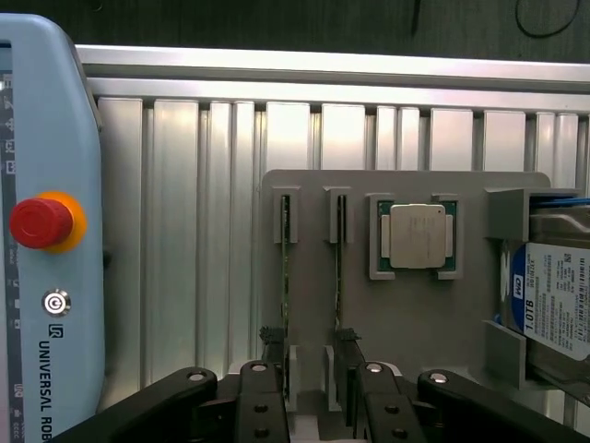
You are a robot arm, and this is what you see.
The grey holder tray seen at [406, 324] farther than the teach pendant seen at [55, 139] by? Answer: Roughly 4.2 centimetres.
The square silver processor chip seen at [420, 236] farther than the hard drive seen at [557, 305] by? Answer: Roughly 4.2 centimetres.
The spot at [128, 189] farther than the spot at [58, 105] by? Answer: Roughly 4.1 centimetres.
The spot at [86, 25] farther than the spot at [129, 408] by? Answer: Roughly 99.2 centimetres.
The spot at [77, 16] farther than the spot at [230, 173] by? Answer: Roughly 81.4 centimetres.
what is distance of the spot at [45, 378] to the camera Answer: About 22.5 centimetres.
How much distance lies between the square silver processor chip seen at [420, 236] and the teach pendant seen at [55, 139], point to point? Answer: Straight line: 23.8 centimetres.
